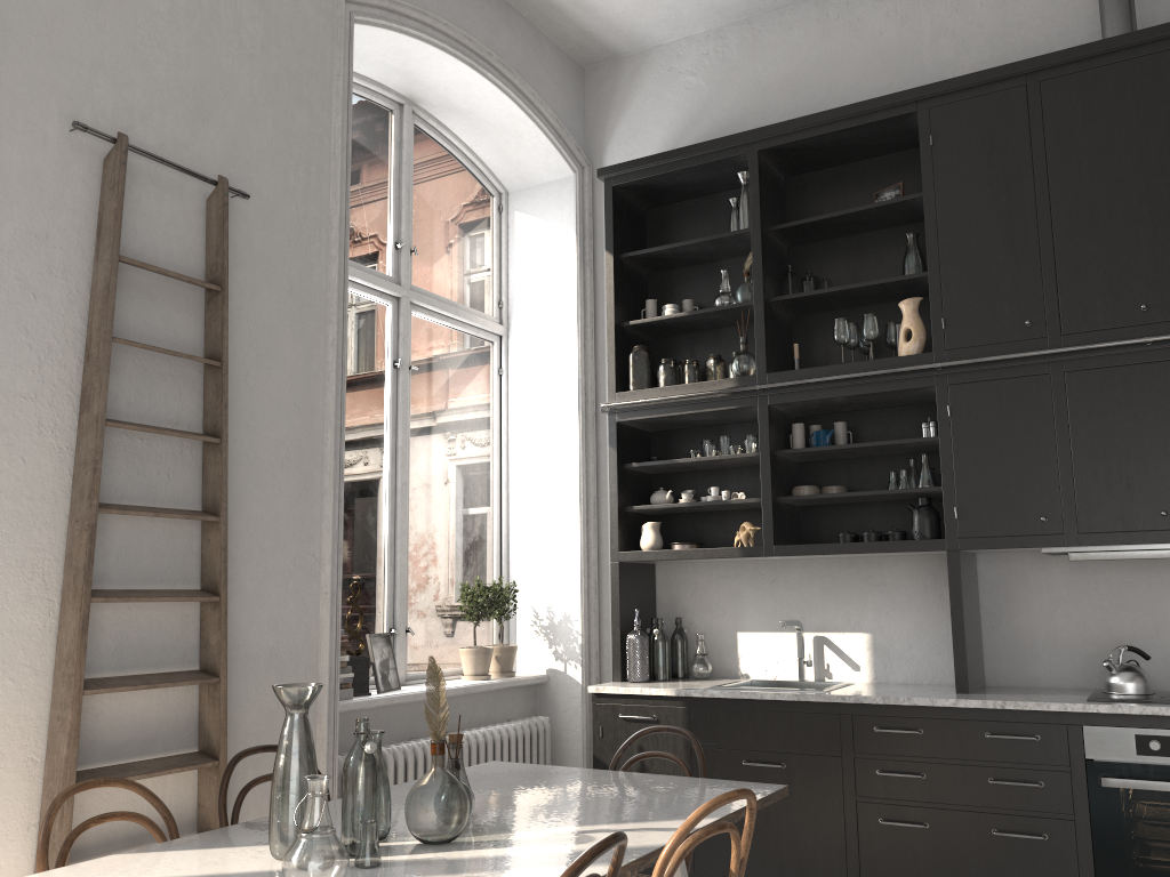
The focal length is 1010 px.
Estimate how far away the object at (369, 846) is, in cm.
222.7
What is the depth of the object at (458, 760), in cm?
264.1
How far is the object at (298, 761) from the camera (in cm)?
233.5
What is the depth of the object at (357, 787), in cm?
235.7
